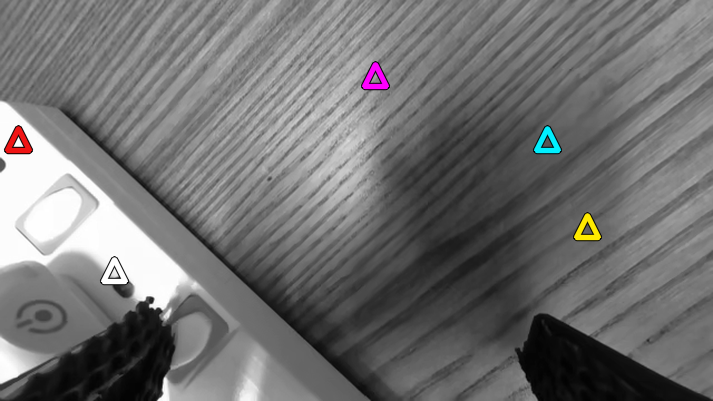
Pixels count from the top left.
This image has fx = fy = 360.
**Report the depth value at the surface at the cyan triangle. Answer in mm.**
The depth is 102 mm.

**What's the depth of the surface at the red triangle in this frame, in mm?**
I'd estimate 110 mm.

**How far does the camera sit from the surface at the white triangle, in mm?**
105 mm or so.

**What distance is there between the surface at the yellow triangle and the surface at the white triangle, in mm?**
Looks like 137 mm.

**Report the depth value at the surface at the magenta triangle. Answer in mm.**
110 mm or so.

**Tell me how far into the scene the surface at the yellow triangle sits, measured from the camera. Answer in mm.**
Around 102 mm.

